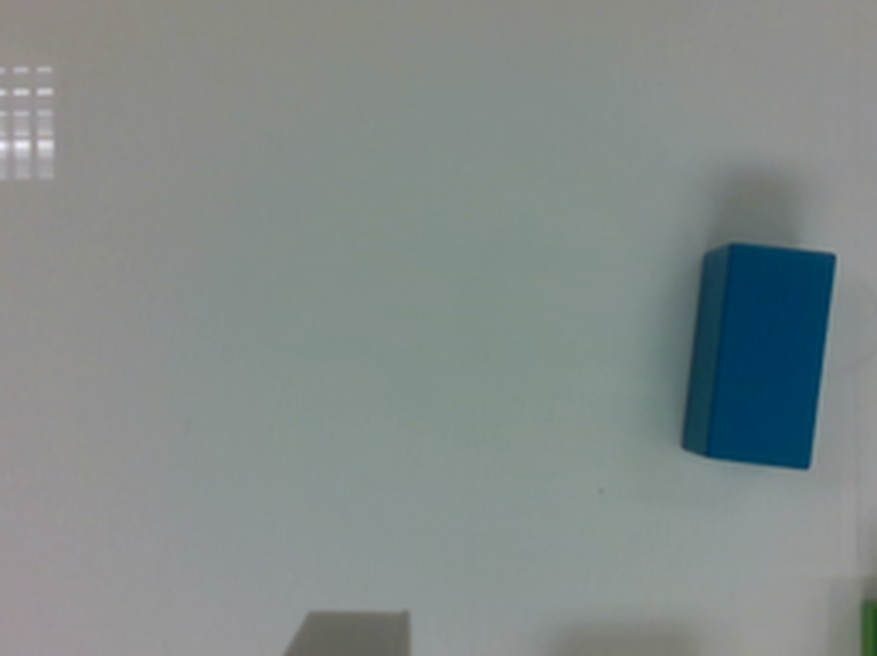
Jaw opening for the blue block at (763, 311), in centimetres? Answer: 3.6 cm
The blue block at (763, 311): how long, in centimetres? Answer: 5.9 cm
